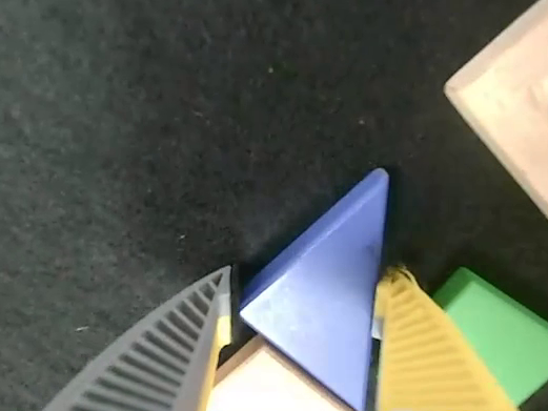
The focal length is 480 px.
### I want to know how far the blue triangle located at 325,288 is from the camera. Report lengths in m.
approximately 0.110 m

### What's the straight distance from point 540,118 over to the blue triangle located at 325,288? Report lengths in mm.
approximately 56 mm

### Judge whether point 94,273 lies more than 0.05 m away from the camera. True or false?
true

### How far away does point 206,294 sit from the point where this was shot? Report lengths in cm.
approximately 11.1 cm

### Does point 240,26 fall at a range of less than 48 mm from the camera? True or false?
false

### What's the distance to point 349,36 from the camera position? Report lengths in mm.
approximately 91 mm

